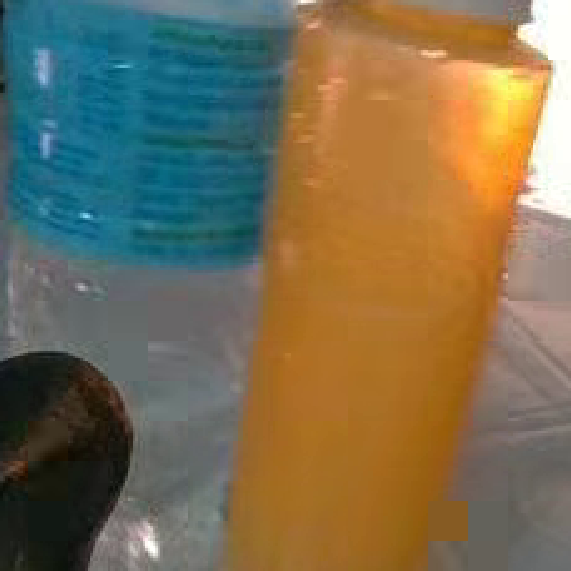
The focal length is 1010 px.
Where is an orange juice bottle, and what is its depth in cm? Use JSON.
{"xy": [416, 91], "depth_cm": 16.6}
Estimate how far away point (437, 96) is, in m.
0.17
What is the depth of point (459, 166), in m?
0.17
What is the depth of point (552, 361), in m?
0.43
